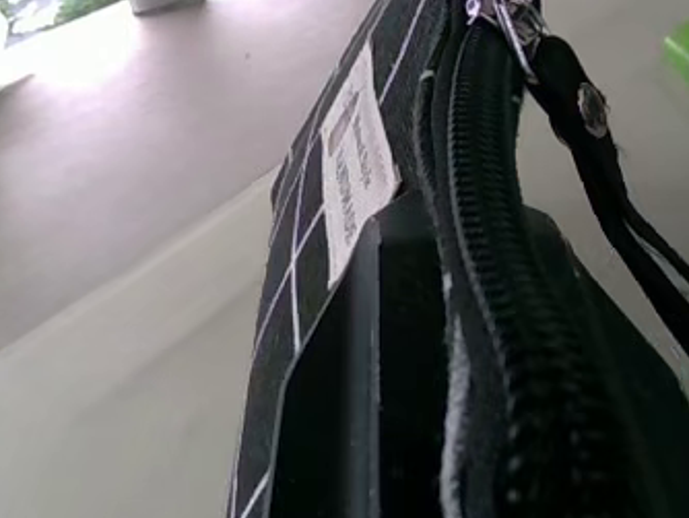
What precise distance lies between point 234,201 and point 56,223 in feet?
0.259

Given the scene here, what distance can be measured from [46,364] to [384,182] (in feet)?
0.612

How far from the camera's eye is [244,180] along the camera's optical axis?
0.340 m

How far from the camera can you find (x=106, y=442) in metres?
0.224

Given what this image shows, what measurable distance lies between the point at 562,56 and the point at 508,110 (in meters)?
0.017

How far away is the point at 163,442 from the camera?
21.8 centimetres

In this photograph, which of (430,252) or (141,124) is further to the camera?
(141,124)

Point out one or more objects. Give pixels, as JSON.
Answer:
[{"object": "black pull strap", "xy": [661, 296]}]

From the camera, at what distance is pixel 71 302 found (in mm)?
289

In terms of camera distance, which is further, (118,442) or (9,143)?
(9,143)

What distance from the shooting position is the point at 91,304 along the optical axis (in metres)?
0.285

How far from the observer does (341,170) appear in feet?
0.466

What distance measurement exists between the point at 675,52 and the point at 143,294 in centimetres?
23.3

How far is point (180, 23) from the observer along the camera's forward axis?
0.586 metres

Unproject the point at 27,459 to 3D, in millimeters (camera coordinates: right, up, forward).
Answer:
(-84, -53, 225)

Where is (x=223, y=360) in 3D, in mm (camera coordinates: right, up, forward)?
(-35, -29, 242)

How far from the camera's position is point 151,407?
0.232 meters

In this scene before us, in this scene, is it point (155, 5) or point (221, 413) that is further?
point (155, 5)
